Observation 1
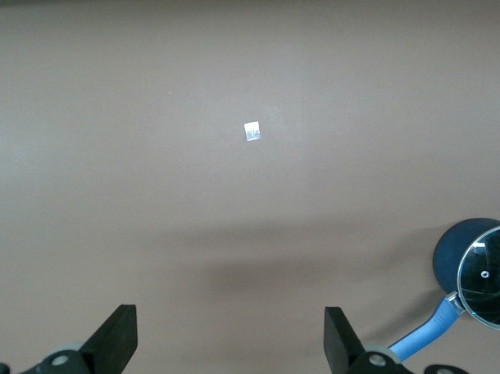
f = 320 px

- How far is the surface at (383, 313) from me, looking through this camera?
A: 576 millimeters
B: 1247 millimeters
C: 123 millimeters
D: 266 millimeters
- A: 576 millimeters
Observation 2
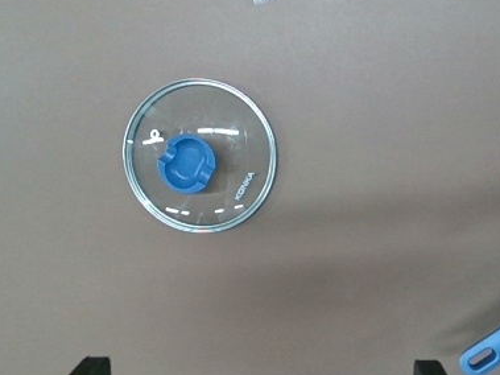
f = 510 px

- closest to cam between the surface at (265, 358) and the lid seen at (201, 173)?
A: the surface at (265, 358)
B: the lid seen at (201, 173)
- B: the lid seen at (201, 173)
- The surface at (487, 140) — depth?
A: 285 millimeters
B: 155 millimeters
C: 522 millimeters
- C: 522 millimeters
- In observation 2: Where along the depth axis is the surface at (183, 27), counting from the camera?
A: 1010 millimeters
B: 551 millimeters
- B: 551 millimeters
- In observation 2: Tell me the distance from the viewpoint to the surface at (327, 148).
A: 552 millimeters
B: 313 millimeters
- A: 552 millimeters
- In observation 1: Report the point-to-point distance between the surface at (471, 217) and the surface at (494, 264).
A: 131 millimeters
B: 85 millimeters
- B: 85 millimeters
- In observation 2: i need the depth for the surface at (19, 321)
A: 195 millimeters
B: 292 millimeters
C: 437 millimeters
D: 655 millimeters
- D: 655 millimeters
